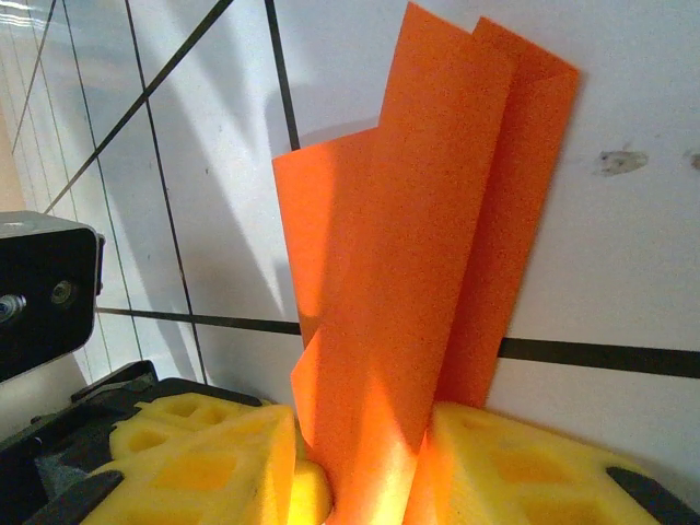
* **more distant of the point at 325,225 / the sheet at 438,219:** point at 325,225
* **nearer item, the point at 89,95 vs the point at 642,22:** point at 642,22
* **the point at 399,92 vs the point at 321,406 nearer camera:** point at 399,92
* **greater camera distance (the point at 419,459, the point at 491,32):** point at 419,459
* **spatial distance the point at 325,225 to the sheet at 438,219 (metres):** 0.036
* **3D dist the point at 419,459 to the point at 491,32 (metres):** 0.083
